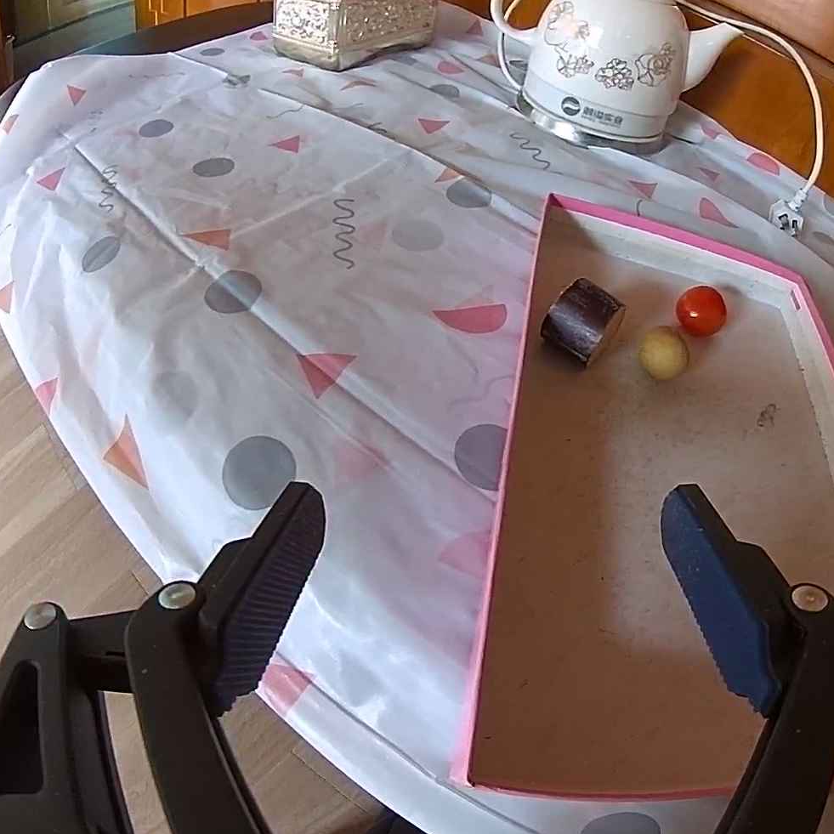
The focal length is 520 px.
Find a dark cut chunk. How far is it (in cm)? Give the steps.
Location: (581, 322)
Edge pixels: (560, 350), (604, 289)
Apparent size = sqrt((604 - 560)**2 + (350 - 289)**2) = 75 px
True size ~ 3.4 cm
Distance = focal length * true size / apparent size = 520 * 3.4 / 75 = 23.6 cm
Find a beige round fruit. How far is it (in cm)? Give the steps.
Location: (664, 352)
Edge pixels: (651, 329), (674, 376)
Apparent size = sqrt((674 - 651)**2 + (376 - 329)**2) = 52 px
True size ~ 2.5 cm
Distance = focal length * true size / apparent size = 520 * 2.5 / 52 = 25.0 cm
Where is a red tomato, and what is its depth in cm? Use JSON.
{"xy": [702, 312], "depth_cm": 26.8}
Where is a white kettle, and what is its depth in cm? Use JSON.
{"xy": [603, 48], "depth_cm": 37.6}
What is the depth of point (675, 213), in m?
0.359
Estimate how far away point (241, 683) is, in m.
0.062
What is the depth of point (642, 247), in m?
0.313
